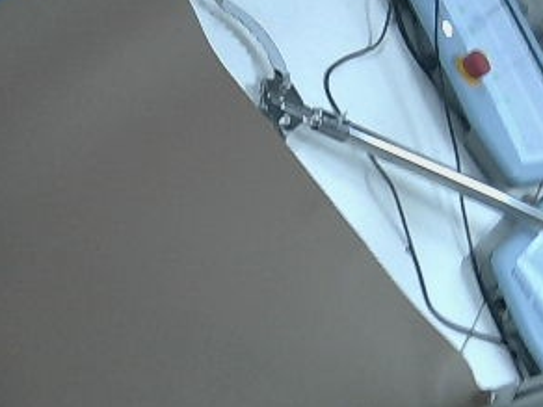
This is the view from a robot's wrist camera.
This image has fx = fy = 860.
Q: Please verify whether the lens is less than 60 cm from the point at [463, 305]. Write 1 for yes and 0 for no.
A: 0
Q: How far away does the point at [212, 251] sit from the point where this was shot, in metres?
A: ~0.454 m
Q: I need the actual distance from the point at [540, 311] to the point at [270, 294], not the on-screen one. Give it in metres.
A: ~0.423 m
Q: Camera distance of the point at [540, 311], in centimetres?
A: ~80.5 cm
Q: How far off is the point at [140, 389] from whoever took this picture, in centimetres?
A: ~38.5 cm
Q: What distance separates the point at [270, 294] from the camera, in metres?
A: ~0.467 m
